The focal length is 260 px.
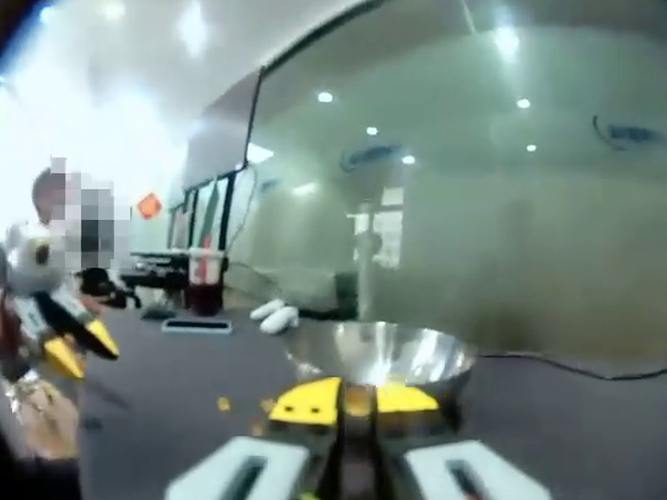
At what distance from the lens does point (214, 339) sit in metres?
0.461

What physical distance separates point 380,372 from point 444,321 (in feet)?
1.256

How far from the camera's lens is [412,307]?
664 millimetres

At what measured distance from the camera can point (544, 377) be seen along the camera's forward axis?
0.276 m

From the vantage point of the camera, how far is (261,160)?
1.355 meters

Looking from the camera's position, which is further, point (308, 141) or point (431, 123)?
point (308, 141)

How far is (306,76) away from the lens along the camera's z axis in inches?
44.88

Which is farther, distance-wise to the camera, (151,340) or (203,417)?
(151,340)

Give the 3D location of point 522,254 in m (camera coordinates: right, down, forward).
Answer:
(0.414, 0.006, 0.458)

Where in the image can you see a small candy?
(355, 398)

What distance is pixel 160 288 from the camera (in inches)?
59.22

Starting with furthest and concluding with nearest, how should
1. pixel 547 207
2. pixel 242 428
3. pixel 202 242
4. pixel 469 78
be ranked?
pixel 202 242 > pixel 469 78 > pixel 547 207 > pixel 242 428

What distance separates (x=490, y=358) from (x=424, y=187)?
0.463m

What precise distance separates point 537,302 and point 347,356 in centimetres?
44.1

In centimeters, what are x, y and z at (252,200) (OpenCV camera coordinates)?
(-45.1, -27.3, 136.7)

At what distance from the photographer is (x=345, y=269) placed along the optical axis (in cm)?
84.7

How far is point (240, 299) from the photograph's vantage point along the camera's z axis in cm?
132.6

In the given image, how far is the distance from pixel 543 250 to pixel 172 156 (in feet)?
13.713
